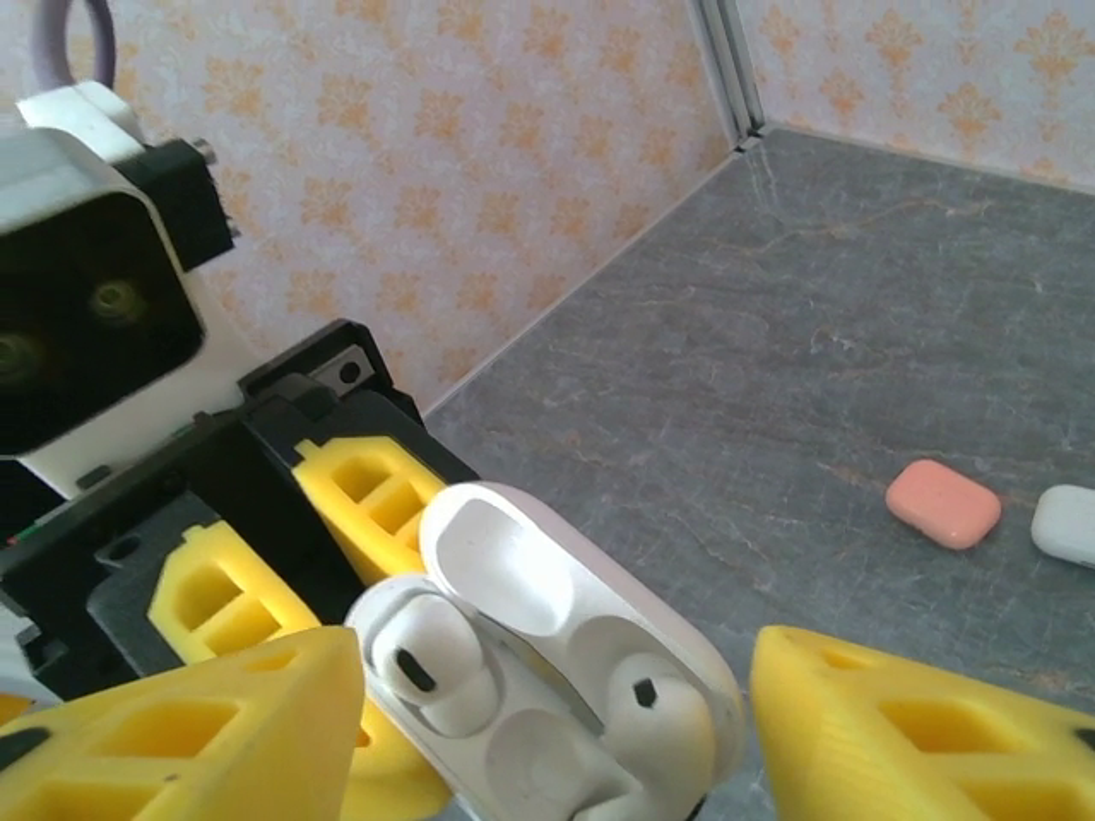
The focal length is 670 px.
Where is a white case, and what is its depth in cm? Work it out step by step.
Pixel: (1068, 522)
Edge pixels: (1062, 484), (1062, 560)
Size in the image = 560 − 484 = 76 px
Physical size ≈ 4.3 cm
Distance from the camera = focal length × physical size ÷ size in the image = 670 × 4.3 ÷ 76 = 37.9 cm
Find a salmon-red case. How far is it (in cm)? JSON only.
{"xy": [943, 503], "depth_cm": 40.8}
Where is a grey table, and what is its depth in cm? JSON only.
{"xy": [822, 308], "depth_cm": 57.7}
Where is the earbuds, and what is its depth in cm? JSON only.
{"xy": [425, 659], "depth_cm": 9.8}
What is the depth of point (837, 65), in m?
0.68
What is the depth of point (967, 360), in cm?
48.4
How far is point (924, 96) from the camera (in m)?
0.62
